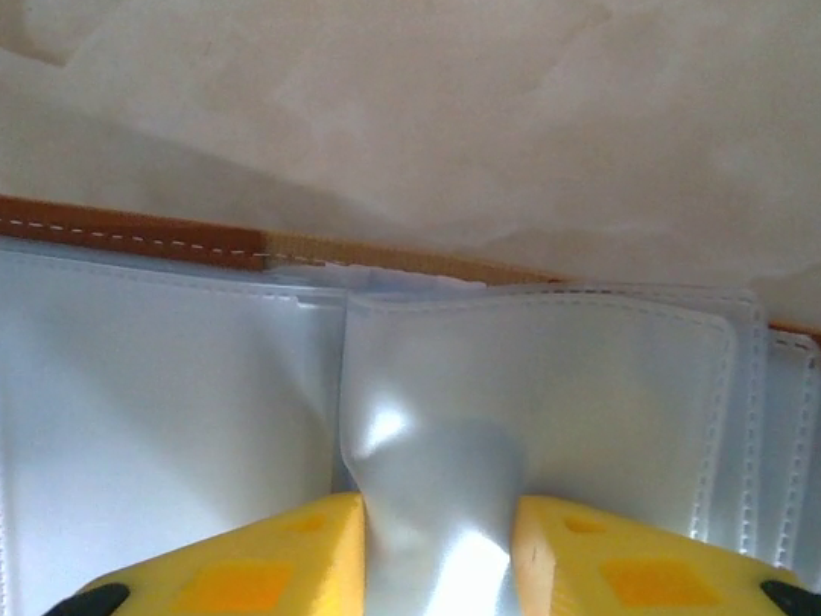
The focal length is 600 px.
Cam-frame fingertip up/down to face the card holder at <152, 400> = up
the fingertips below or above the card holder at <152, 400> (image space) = below
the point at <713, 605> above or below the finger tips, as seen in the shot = below
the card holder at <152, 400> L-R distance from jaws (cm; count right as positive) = -5
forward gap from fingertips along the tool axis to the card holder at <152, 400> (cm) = 1
